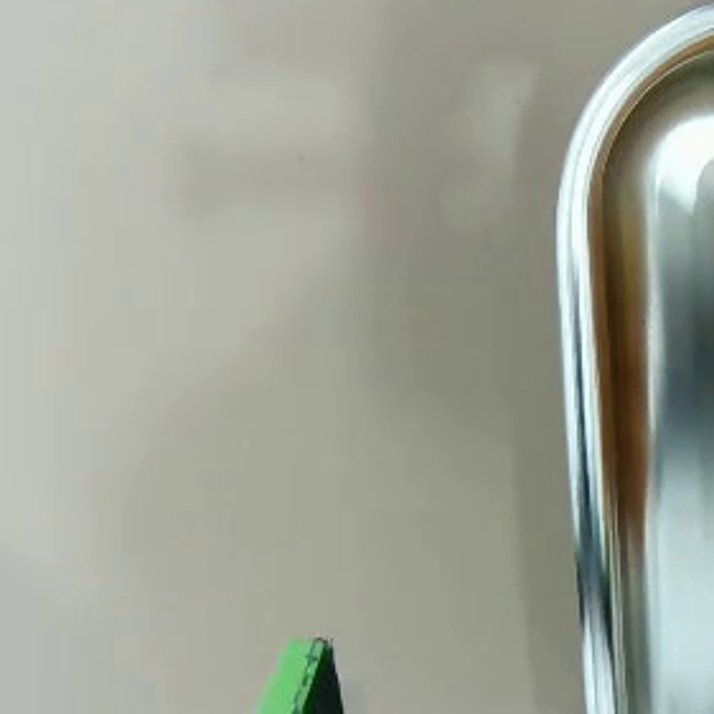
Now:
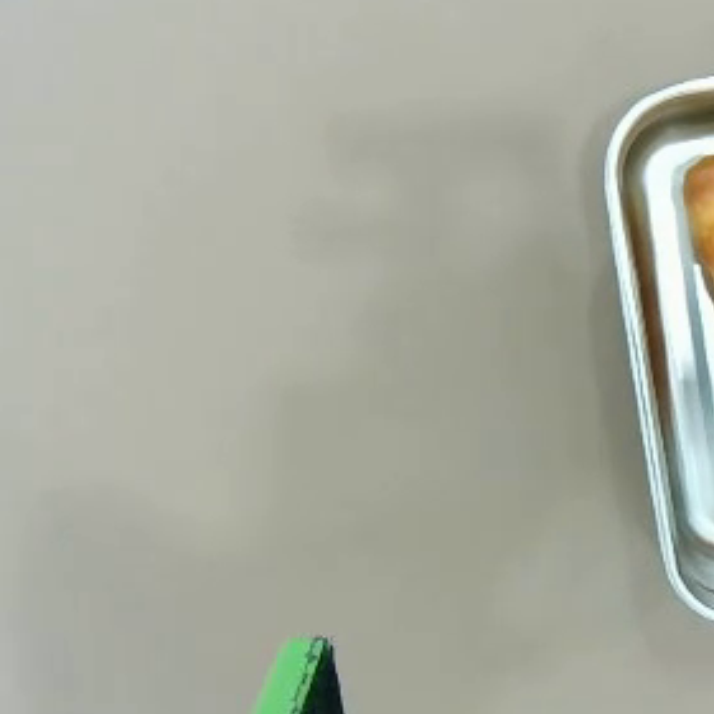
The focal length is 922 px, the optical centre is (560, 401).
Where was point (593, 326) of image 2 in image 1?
[517, 448]
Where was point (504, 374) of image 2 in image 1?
[349, 516]
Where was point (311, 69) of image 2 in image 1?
out of view
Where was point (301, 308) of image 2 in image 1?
[11, 365]
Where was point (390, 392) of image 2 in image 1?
[156, 521]
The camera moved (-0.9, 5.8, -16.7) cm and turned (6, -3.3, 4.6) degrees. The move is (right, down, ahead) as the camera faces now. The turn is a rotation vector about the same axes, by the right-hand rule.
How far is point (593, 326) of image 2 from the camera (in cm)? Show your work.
In image 1: (517, 448)
Lens distortion: small
Corrected for the turn = (517, 448) rotated by (-6, 3.3, -4.6) degrees = (578, 547)
Parallax in y = 547 − 326 = 221 px
Pixels from centre = 547 − 401 = 146 px
Depth = (focal length × move down − pixels from centre × move ahead) ÷ parallax = (922 × 5.8 − 146 × (-16.7)) ÷ 221 = (5347.6 − (-2438.2)) ÷ 221 = 7785.8 ÷ 221 = 35.2 cm
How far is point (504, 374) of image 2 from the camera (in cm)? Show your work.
In image 1: (349, 516)
Lens distortion: small
Corrected for the turn = (349, 516) rotated by (-6, 3.3, -4.6) degrees = (414, 628)
Parallax in y = 628 − 374 = 254 px
Pixels from centre = 628 − 401 = 227 px
Depth = (focal length × move down − pixels from centre × move ahead) ÷ parallax = (922 × 5.8 − 227 × (-16.7)) ÷ 254 = (5347.6 − (-3790.9)) ÷ 254 = 9138.5 ÷ 254 = 36.0 cm
